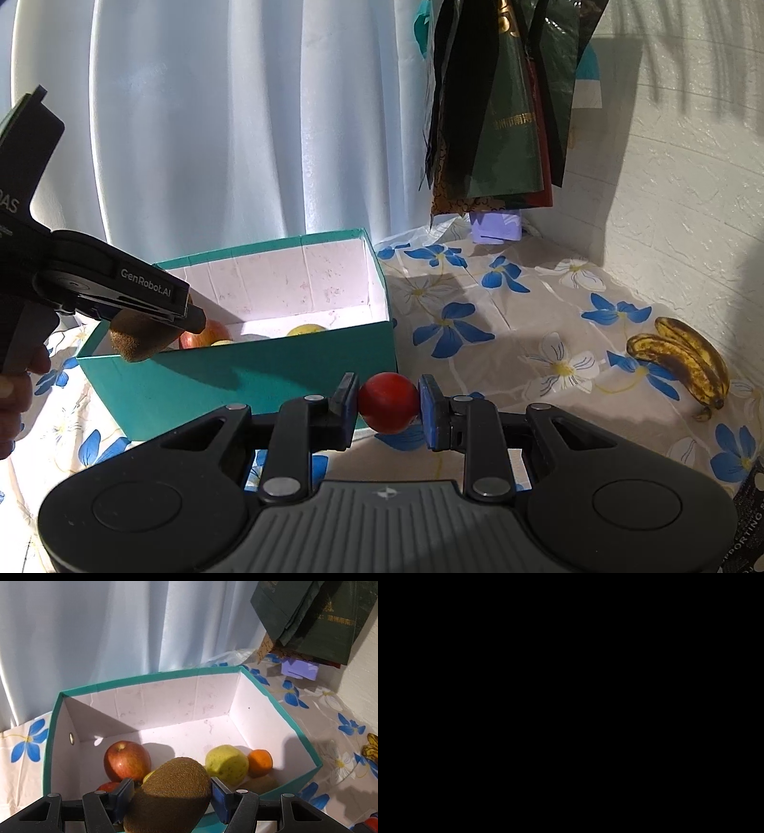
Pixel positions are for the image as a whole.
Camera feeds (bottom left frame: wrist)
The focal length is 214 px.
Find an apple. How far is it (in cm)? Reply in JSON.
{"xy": [126, 760], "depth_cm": 25.6}
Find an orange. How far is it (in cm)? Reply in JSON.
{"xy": [260, 761], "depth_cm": 28.2}
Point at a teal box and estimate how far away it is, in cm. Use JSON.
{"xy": [51, 741], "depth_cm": 21.4}
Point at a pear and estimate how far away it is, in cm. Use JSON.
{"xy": [226, 764], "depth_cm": 25.4}
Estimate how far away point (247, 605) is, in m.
0.452
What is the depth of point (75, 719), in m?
0.306
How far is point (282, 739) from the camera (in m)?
0.260
